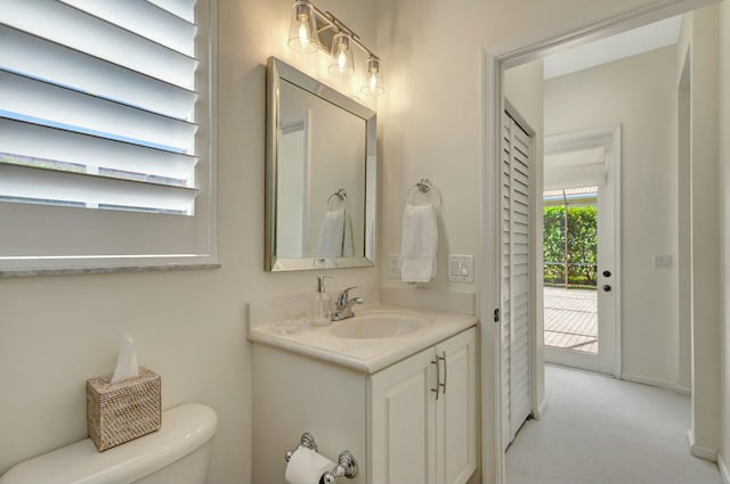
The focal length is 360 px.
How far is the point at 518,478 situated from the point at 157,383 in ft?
5.79

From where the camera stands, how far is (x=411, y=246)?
1659 mm

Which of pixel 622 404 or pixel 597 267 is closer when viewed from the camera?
pixel 622 404

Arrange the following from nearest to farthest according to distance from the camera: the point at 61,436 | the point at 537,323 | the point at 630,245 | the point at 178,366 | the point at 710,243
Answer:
the point at 61,436 < the point at 178,366 < the point at 710,243 < the point at 537,323 < the point at 630,245

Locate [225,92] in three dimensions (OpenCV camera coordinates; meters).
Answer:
(-0.47, -0.50, 1.20)

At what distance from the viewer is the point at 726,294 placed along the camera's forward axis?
172cm

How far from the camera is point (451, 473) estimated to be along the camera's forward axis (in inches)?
52.4

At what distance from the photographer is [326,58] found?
159 cm

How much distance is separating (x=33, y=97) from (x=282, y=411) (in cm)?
107

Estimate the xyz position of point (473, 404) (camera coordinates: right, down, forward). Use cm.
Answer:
(47, 70, 153)

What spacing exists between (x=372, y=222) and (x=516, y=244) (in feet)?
3.11

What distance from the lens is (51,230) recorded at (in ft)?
2.78

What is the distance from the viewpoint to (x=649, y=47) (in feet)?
9.76

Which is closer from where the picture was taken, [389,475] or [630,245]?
[389,475]

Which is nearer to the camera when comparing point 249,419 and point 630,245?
point 249,419

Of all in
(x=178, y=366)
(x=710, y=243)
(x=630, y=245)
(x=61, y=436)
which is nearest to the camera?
(x=61, y=436)

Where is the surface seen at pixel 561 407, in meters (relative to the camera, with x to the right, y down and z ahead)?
(1.42, 1.19, 2.57)

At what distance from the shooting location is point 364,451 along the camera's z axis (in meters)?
0.96

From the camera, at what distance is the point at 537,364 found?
2408mm

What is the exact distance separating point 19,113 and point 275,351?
0.90 metres

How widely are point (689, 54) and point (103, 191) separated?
10.5 feet

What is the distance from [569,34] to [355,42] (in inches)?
35.2

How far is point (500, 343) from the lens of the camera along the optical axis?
1.56 m
